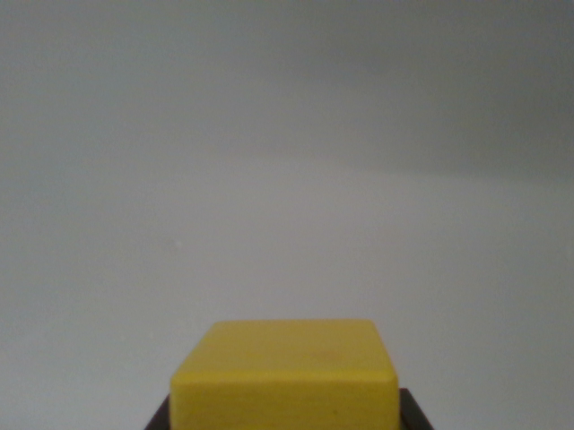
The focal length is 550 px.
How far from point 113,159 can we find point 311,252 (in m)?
0.14

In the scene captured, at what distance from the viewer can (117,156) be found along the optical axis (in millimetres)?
339

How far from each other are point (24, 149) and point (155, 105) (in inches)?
3.42

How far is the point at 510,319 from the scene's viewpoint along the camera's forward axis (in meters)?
0.32

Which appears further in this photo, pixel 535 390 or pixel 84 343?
pixel 84 343

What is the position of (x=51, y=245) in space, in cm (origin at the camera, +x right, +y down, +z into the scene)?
(-14.9, 1.5, 34.5)

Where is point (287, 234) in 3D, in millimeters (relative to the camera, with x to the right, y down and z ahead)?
(-2, 8, 333)

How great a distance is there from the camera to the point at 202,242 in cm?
33.7

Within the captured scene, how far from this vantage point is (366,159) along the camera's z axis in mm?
327

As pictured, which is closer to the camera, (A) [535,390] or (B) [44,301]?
(A) [535,390]

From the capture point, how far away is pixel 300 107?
32.8cm

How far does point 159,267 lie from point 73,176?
77 millimetres

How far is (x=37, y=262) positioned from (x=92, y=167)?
0.230 feet

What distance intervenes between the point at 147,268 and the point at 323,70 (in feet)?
0.53

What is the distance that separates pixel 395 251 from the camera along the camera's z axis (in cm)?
32.8

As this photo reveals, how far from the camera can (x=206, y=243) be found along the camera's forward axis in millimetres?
337

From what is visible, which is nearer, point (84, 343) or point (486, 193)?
point (486, 193)

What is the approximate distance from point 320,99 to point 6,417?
0.28 meters

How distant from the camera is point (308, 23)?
1.067ft

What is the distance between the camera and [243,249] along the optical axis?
335 millimetres

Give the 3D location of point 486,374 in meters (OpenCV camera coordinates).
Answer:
(0.116, 0.091, 0.327)
